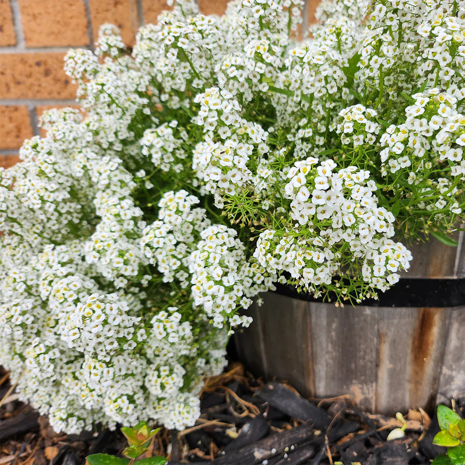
The orange brick at column 48, row 107 — depth?
About 38.8 in.
Please compute the straight-line distance between the orange brick at column 48, row 107 and pixel column 410, row 128.
Close to 25.2 in.
Distance of pixel column 15, row 126 from camera < 90 in? Write 1 for yes and 0 for no.
1
Compare the depth of pixel column 410, row 128 and pixel column 319, row 336. Which is farther?
Pixel column 319, row 336 lies farther out.
From this vantage point, how far off is pixel column 210, row 152?
Roughly 23.7 in from the viewpoint.
How far would I have to move to get from pixel column 319, row 336 to pixel column 210, row 152 in a straight line?
It comes to 10.2 in.
